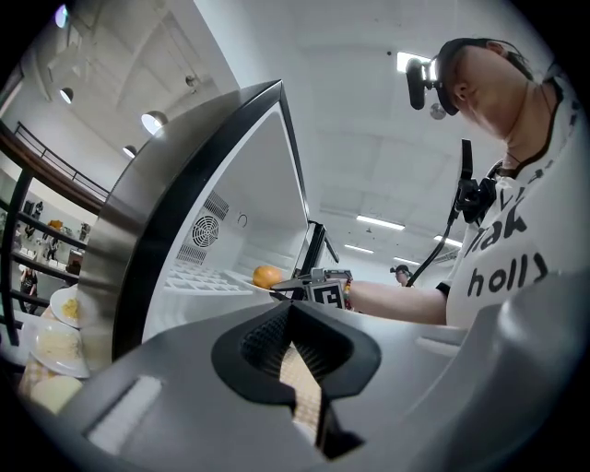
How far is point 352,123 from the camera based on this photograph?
2.036 meters

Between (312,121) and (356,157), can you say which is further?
(356,157)

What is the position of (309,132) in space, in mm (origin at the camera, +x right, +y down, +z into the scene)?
(273, -1908, 2226)

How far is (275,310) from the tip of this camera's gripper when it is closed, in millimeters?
28

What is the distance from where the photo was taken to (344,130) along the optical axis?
222.8 cm

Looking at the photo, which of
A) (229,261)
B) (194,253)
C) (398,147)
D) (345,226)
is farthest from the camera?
(345,226)

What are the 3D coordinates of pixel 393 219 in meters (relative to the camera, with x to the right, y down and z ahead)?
(3.209, -0.496, 3.965)

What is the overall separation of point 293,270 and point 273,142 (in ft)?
1.109

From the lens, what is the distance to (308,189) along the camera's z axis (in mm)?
3113

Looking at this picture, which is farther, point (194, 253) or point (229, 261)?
point (229, 261)

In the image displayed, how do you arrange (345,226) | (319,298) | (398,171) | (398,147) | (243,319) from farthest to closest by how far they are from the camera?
(345,226) → (398,171) → (398,147) → (319,298) → (243,319)

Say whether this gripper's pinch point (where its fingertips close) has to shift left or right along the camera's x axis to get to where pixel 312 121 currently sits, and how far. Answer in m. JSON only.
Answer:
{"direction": "right", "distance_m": 0.342}

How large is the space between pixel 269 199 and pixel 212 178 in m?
0.254

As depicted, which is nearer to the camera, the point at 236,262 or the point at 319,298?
the point at 319,298

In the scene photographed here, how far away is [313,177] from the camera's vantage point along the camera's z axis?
10.456 feet

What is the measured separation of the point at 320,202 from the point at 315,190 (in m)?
0.982

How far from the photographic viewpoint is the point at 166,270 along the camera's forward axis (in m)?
0.071

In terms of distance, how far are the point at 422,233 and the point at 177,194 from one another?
232.97 inches

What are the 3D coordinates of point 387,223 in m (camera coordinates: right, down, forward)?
(2.460, -0.306, 3.274)

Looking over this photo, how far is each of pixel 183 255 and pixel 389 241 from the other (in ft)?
20.933

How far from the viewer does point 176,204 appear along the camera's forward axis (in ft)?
0.231

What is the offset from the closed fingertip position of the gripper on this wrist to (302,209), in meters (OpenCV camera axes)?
(0.013, -0.118, 0.241)

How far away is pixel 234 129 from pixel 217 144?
0.023 meters

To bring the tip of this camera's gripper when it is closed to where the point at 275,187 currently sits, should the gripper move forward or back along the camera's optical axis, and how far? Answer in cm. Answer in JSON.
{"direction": "forward", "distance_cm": 17.8}

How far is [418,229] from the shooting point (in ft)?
12.388

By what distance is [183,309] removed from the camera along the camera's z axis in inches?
10.98

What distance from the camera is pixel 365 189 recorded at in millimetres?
3406
